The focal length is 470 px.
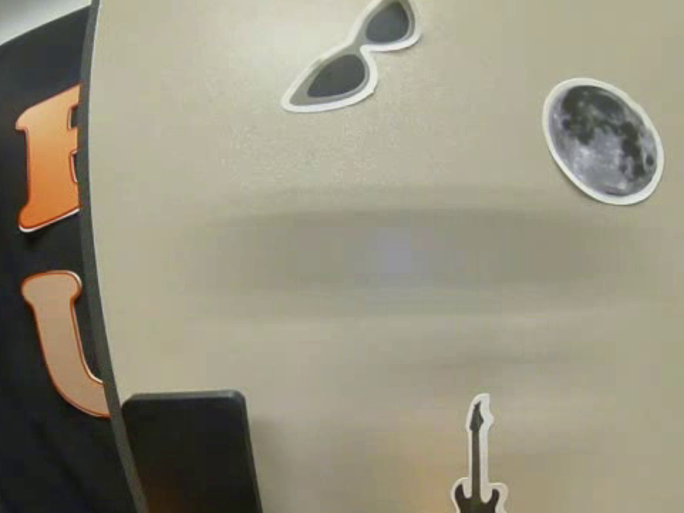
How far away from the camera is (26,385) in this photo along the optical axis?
675 millimetres

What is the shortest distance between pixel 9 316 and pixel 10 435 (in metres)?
0.27

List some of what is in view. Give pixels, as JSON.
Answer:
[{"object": "guitar", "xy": [478, 493]}, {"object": "moon", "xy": [603, 141]}, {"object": "shoe cabinet door", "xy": [468, 287]}]

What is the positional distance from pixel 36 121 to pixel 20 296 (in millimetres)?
364

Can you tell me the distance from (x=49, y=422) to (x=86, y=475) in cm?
14.0

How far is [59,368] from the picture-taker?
2.262ft

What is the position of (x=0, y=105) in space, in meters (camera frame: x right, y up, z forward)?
(-0.613, 0.370, 0.661)

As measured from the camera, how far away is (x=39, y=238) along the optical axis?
26.94 inches

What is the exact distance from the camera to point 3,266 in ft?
2.20

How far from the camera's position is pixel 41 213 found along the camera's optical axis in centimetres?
68.3

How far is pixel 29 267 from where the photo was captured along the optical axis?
68.0 cm

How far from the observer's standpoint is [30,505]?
2.142 feet

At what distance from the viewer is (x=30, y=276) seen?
68.0 cm

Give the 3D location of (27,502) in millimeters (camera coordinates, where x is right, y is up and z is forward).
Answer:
(-640, -534, 652)
